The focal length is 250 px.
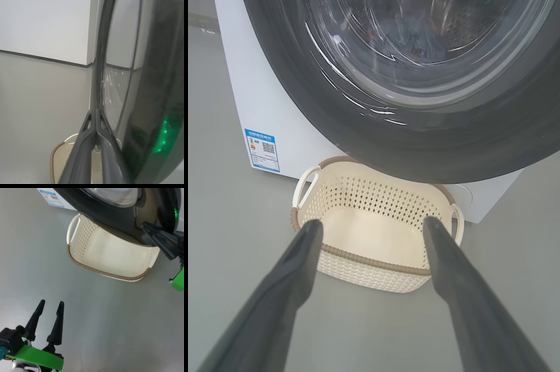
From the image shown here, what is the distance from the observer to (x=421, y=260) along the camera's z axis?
53.0 cm

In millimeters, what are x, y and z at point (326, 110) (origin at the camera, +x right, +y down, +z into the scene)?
(-77, -122, 410)

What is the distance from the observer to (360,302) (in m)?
0.459

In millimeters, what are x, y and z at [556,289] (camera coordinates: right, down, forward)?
(407, 231, 545)

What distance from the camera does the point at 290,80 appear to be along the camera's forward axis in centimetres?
38.7

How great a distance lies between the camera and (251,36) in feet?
1.252

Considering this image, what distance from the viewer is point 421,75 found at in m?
0.407

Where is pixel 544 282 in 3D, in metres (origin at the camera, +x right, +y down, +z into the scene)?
(0.385, 0.217, 0.554)

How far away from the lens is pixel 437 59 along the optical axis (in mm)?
396

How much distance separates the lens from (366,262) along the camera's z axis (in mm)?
359

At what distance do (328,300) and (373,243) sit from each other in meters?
0.148

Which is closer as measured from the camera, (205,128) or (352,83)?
(352,83)

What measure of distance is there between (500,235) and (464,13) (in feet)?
1.644

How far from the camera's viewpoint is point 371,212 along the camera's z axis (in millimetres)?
595

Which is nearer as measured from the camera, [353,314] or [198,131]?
[353,314]

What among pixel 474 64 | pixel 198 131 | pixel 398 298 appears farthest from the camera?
pixel 198 131

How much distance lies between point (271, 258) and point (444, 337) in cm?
34.8

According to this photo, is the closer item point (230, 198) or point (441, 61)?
point (441, 61)

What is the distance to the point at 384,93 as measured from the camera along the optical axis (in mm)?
404

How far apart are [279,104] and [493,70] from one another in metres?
0.362

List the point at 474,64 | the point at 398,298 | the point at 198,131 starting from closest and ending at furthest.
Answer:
the point at 474,64 → the point at 398,298 → the point at 198,131

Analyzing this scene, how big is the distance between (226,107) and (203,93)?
101 mm

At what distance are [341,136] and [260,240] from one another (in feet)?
0.920
